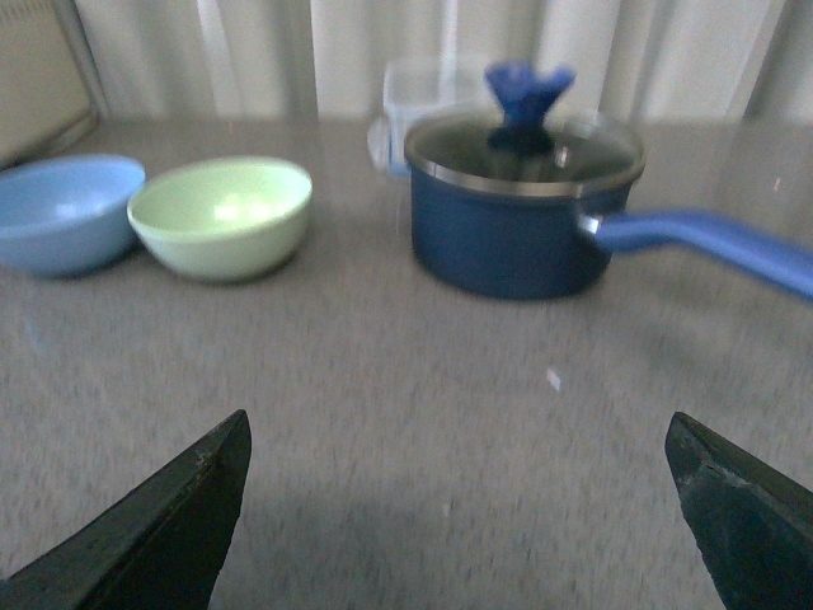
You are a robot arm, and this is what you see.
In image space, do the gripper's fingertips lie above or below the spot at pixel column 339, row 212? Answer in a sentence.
In the picture, the gripper's fingertips are below the spot at pixel column 339, row 212.
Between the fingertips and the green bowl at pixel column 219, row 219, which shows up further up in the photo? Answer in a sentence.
In the photo, the green bowl at pixel column 219, row 219 appears further up.
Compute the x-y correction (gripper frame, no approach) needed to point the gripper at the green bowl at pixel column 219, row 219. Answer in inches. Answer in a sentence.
Go 6.7 in to the left and 3.1 in down.
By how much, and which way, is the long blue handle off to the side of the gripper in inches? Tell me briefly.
6.1 in to the right, roughly.
